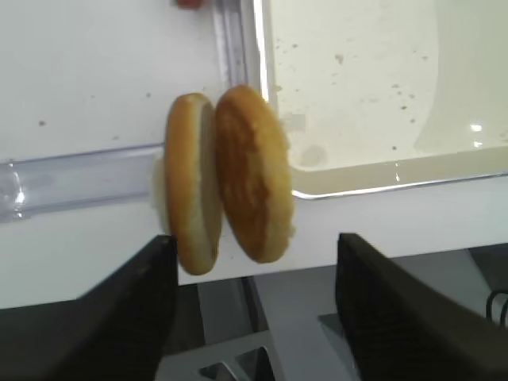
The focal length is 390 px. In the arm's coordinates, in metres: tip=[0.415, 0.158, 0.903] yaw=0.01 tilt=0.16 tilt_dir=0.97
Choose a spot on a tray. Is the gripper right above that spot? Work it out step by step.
Tray: pixel (357, 170)
Going straight down, the gripper lands at: (243, 199)
Gap right in the image ≈ 0.078 m
Gap up in the image ≈ -0.002 m
Image right, in the arm's axes = (cos(yaw), sin(yaw)) = (cos(0.01), sin(0.01)) = (1.000, 0.010)
Image up, in the arm's axes = (-sin(yaw), cos(yaw)) = (-0.010, 1.000)
Move = gap right × image right + gap up × image up = 0.078 × (1.000, 0.010) + (-0.002) × (-0.010, 1.000) = (0.078, -0.001) m
Goal = tip + move = (0.415, 0.158) + (0.078, -0.001) = (0.493, 0.157) m
Length of the move = √(0.078² + (-0.001)²) = 0.078 m
Lined up (within 0.02 m)? 0.078 ≥ 0.02, so no
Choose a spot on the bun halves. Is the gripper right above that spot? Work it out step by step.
Bun halves: pixel (226, 178)
Going straight down, the gripper lands at: (243, 199)
Gap right in the image ≈ -0.007 m
Gap up in the image ≈ 0.003 m
Image right, in the arm's axes = (cos(yaw), sin(yaw)) = (cos(0.01), sin(0.01)) = (1.000, 0.010)
Image up, in the arm's axes = (-sin(yaw), cos(yaw)) = (-0.010, 1.000)
Move = gap right × image right + gap up × image up = -0.007 × (1.000, 0.010) + 0.003 × (-0.010, 1.000) = (-0.007, 0.003) m
Goal = tip + move = (0.415, 0.158) + (-0.007, 0.003) = (0.408, 0.161) m
Length of the move = √((-0.007)² + 0.003²) = 0.008 m
Lined up (within 0.02 m)? 0.008 < 0.02, so yes
